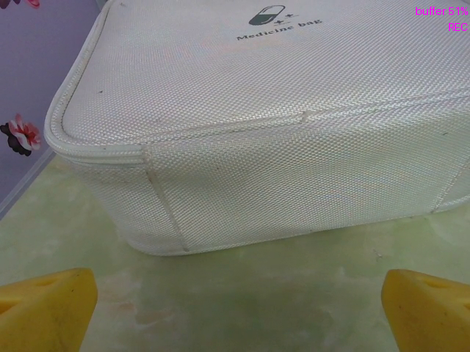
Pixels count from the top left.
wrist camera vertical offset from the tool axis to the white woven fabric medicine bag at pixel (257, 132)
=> Up 2.9 cm
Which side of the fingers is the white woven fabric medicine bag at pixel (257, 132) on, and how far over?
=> Right 0.7 cm
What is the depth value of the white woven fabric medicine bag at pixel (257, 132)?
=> About 12.1 cm
